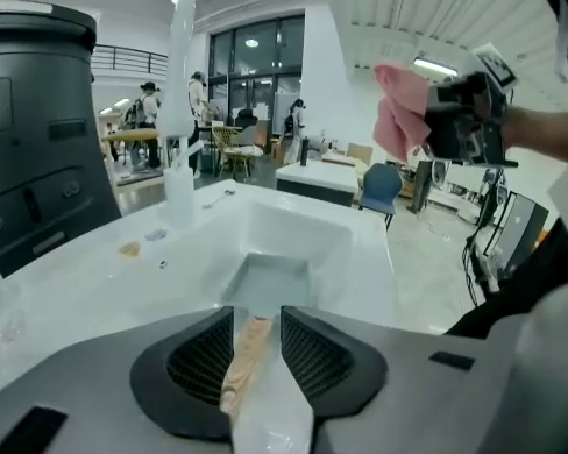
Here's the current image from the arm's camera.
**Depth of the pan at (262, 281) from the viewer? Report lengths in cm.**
Around 42.2 cm.

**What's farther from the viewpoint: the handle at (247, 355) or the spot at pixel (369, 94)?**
That's the spot at pixel (369, 94).

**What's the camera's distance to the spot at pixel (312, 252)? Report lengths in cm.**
I'd estimate 45.5 cm.

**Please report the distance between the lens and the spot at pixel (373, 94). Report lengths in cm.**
340.0 cm, roughly.

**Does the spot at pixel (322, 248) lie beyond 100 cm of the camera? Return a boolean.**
false

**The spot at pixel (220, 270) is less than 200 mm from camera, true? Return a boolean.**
false

